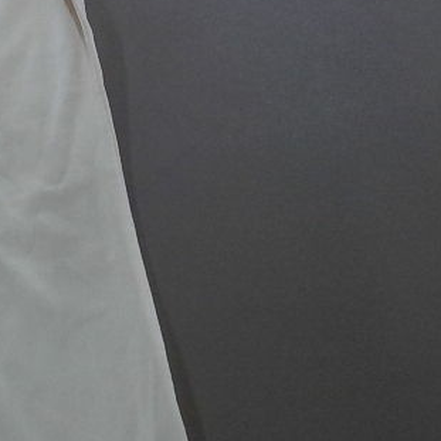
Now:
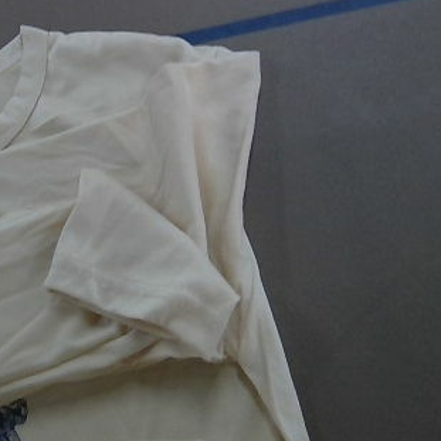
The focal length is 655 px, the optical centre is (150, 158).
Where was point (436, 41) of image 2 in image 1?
out of view
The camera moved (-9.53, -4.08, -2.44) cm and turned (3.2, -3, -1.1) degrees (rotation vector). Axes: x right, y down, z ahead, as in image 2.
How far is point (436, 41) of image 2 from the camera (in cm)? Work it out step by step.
Match in image 1: out of view, so can't triangulate
Depth by eye ≈ 36.5 cm
